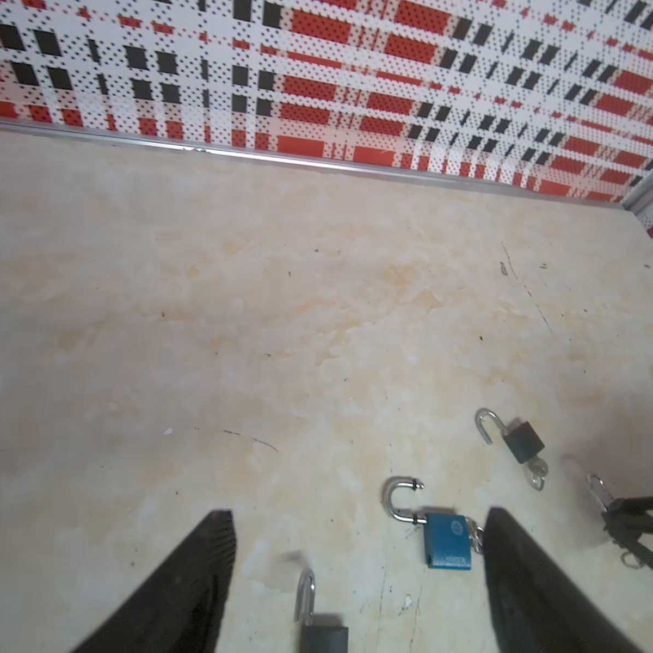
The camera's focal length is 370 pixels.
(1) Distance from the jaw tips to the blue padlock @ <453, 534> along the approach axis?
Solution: 0.134 m more.
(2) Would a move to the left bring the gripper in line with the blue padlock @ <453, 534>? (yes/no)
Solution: no
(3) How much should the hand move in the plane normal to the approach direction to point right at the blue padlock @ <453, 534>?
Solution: It's 0.081 m to the right and 0.191 m down.
